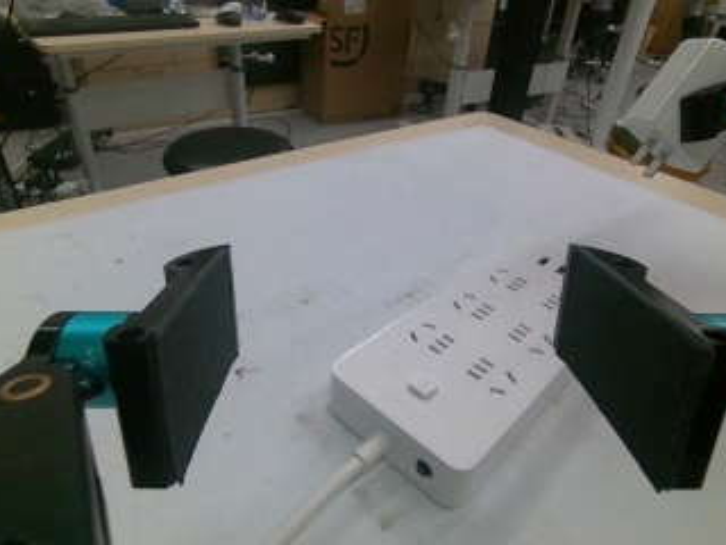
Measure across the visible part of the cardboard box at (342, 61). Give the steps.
Physical span ≈ 58.7 cm
Edges: (302, 61), (407, 61)
Span in the image = 407 - 302 = 105 px
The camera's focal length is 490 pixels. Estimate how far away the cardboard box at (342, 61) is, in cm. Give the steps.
Distance from the camera = focal length · physical span / span in the image = 490 · 58.7 / 105 = 273.9 cm
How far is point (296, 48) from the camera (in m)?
2.68
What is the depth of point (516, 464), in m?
0.25
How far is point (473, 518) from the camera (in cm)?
22.3
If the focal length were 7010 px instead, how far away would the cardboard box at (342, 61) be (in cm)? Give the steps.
Distance from the camera = focal length · physical span / span in the image = 7010 · 58.7 / 105 = 3918.9 cm
